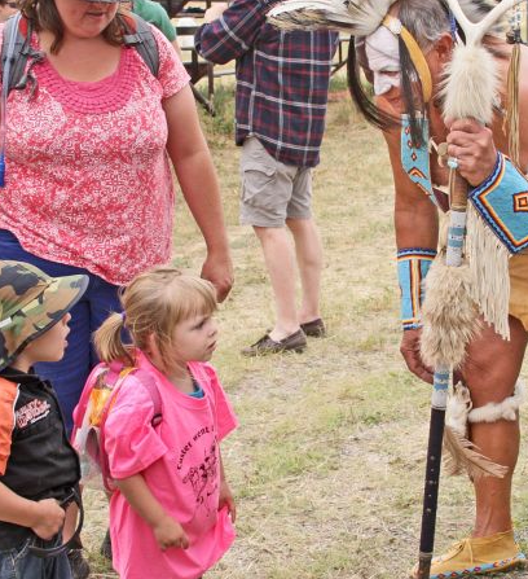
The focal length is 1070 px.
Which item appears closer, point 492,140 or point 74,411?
point 492,140

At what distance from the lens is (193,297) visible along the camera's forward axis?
101 inches

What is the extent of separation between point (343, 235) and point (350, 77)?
5478 millimetres

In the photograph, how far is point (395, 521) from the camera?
3.69 meters

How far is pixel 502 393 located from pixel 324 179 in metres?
7.64

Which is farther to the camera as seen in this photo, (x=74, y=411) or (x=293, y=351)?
(x=293, y=351)

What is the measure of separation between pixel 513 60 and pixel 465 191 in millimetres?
339

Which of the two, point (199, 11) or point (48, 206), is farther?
point (199, 11)

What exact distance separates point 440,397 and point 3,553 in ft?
3.92

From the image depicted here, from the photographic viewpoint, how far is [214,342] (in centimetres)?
263

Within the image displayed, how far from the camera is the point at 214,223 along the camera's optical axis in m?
3.30

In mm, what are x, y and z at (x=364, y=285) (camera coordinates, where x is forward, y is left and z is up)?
(6916, -648, 25)

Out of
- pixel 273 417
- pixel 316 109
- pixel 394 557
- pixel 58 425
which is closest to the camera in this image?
pixel 58 425

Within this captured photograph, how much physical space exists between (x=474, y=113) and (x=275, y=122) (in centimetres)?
312

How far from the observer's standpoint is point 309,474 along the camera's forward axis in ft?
13.5

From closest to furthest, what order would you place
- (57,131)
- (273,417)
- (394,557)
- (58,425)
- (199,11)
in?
(58,425)
(57,131)
(394,557)
(273,417)
(199,11)

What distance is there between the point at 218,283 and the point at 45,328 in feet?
3.60

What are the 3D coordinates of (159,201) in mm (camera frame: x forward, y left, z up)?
(3147, 305, 257)

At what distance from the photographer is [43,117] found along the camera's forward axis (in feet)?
9.31

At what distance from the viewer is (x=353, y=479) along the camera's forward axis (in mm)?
4064

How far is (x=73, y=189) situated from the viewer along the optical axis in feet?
9.62

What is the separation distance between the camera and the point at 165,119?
120 inches

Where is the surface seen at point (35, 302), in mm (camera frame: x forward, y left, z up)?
(2265, 481, -27)
